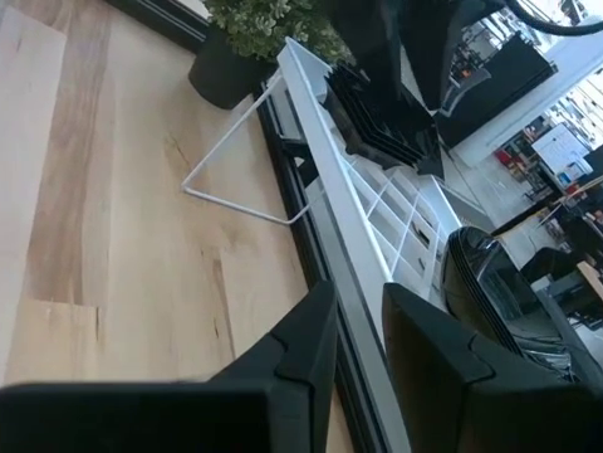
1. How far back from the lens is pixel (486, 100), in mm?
4465 millimeters
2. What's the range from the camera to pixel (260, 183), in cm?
43.3 centimeters
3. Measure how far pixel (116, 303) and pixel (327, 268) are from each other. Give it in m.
0.196 meters
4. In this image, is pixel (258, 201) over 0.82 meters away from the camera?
Nope
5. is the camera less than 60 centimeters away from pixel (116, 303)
Yep
